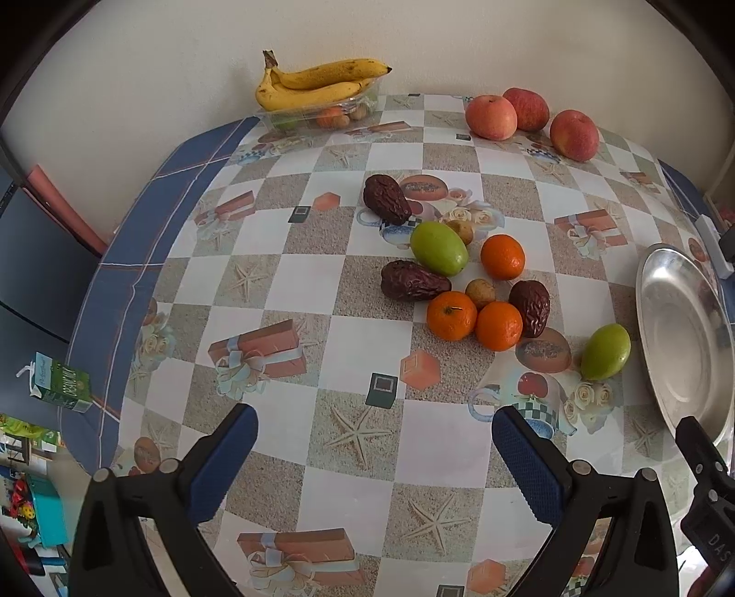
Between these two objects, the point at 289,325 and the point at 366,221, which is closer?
the point at 289,325

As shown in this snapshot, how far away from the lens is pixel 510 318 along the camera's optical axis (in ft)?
0.592

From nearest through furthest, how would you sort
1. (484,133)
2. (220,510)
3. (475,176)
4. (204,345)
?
(220,510), (204,345), (475,176), (484,133)

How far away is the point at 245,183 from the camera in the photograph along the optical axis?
1.059 feet

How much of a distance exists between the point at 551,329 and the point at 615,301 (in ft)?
0.303

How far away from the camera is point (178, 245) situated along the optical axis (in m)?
0.299

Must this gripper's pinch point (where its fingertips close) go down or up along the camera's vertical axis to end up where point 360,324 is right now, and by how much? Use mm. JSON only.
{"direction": "up", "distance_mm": 34}

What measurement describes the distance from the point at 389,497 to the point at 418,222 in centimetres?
24.0

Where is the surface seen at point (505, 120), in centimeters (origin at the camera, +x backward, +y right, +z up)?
(-26.2, 17.0, 25.9)

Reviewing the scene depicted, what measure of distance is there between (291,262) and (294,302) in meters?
0.044

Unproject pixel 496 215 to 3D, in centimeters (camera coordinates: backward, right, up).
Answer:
(-25.0, 12.5, 10.8)

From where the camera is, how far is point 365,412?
19.8 cm

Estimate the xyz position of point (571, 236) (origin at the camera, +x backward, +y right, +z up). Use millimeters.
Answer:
(-230, 206, 89)

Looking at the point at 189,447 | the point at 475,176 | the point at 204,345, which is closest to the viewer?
the point at 189,447

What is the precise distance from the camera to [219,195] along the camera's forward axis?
0.323m

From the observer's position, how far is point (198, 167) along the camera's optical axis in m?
0.385

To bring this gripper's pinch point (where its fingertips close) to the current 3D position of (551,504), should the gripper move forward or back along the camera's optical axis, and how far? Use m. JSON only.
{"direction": "back", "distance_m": 0.074}

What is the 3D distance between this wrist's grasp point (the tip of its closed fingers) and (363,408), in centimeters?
7.4

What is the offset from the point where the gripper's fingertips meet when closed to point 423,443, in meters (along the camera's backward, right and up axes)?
(-0.053, 0.036, -0.050)

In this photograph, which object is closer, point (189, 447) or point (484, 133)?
point (189, 447)

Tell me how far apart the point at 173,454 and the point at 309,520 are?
147 mm

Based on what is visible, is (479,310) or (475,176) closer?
(479,310)

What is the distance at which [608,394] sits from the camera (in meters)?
0.171

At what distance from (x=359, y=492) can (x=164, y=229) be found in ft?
1.423

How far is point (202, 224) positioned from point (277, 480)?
12.36 inches

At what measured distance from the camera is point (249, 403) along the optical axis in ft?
0.697

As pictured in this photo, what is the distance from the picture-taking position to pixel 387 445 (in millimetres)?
187
